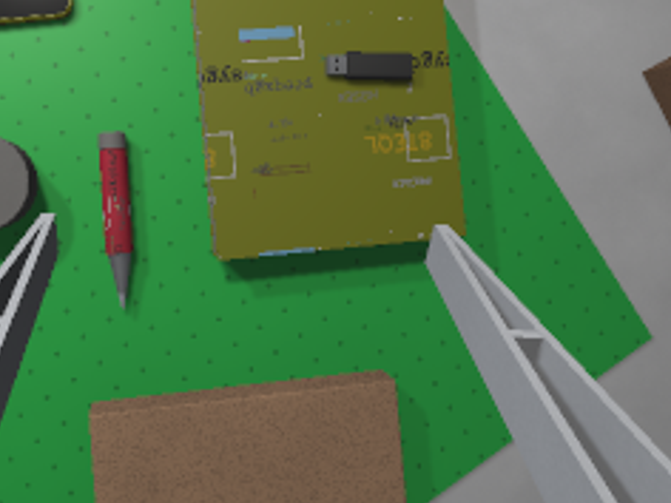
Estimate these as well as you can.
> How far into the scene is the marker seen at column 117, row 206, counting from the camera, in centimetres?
roughly 35.0 cm
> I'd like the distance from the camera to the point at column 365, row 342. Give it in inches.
roughly 16.8 in
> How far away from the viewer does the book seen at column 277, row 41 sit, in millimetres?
roughly 361 mm
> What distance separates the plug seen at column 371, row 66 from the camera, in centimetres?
roughly 37.4 cm
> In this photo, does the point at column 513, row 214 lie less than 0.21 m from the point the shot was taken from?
no
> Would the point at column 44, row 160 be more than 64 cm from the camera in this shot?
no
